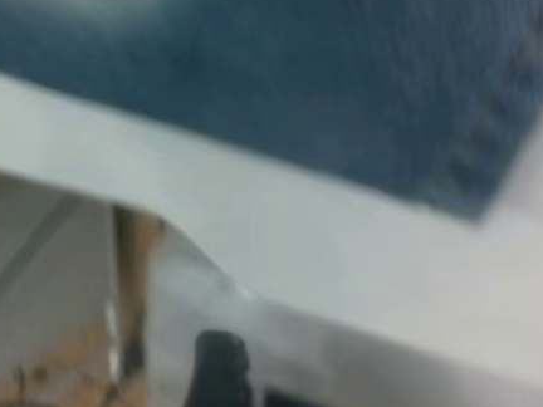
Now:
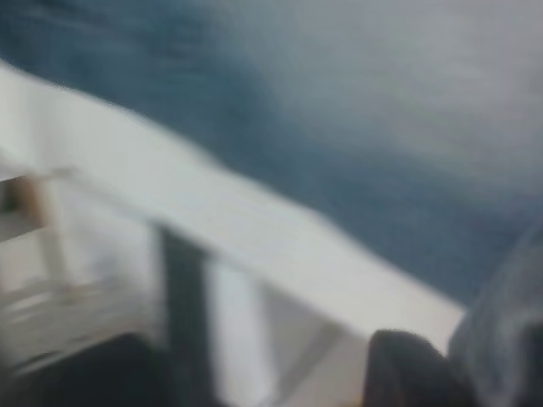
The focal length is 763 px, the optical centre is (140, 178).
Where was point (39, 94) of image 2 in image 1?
out of view
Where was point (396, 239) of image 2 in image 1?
[48, 82]
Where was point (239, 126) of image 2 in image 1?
out of view
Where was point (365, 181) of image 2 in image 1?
[23, 39]
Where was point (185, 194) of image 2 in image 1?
out of view
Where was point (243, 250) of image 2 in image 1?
out of view
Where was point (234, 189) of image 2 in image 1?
out of view
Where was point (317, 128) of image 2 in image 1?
out of view
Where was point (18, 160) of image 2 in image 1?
out of view
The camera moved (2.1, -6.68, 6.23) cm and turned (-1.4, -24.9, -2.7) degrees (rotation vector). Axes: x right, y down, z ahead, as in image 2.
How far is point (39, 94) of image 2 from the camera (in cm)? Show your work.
Match in image 1: out of view, so can't triangulate
Depth by eye: about 48.6 cm
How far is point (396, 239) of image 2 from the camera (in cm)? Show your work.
Match in image 1: (48, 82)
Lens distortion: small
Without the rotation = (48, 82) rotated by (1.4, 24.9, 2.7) degrees = (394, 62)
Shift in y = 62 - 239 = -177 px
Pixels from centre = 62 - 178 = -116 px
Depth = (focal length * move down - pixels from centre * move ahead) / shift = (763 * (-6.68) - (-116) * 6.23) / (-177) = (-5096.84 - (-722.68)) / (-177) = -4374.16 / (-177) = 24.7 cm
